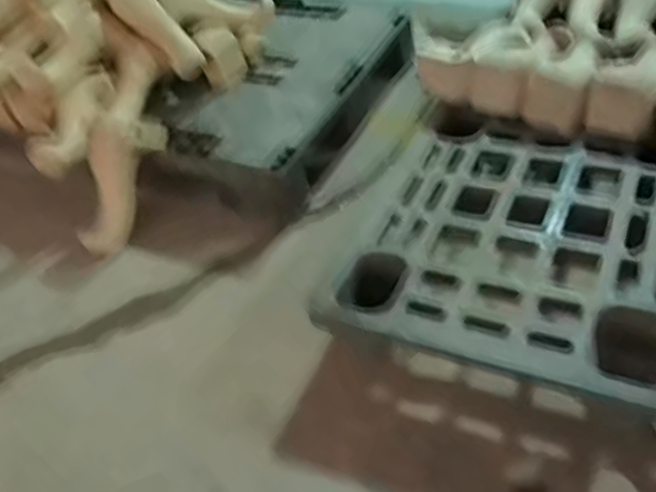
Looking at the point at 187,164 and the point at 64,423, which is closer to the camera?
the point at 64,423

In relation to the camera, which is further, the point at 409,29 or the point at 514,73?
the point at 409,29

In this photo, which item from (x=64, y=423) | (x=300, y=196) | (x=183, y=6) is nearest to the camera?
(x=64, y=423)

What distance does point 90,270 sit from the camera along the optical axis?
4.332ft

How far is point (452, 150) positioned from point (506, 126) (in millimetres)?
113

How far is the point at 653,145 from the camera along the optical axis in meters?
1.008

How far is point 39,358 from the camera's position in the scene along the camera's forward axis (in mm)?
1154

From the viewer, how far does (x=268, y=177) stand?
126.9 cm

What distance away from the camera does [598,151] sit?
41.60 inches

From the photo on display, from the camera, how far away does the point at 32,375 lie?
1.129 meters

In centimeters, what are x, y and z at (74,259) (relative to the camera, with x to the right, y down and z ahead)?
(-50.6, 2.6, 133.8)

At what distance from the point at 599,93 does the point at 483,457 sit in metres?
0.599

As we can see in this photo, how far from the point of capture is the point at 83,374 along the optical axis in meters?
1.104

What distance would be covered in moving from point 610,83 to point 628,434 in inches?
21.55

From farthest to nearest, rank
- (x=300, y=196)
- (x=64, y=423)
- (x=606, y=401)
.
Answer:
(x=300, y=196) → (x=64, y=423) → (x=606, y=401)

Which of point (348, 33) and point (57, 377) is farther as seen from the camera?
point (348, 33)

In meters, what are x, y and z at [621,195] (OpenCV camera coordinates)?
(0.452, -0.078, 0.996)

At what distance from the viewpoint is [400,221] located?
1.126 meters

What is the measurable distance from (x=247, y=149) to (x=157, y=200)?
0.839 ft

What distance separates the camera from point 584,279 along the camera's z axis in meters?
1.063

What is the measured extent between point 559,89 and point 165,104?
0.847 meters

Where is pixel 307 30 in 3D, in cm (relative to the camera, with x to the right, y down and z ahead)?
(-4.9, -51.2, 156.5)

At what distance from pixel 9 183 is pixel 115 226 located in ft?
1.174
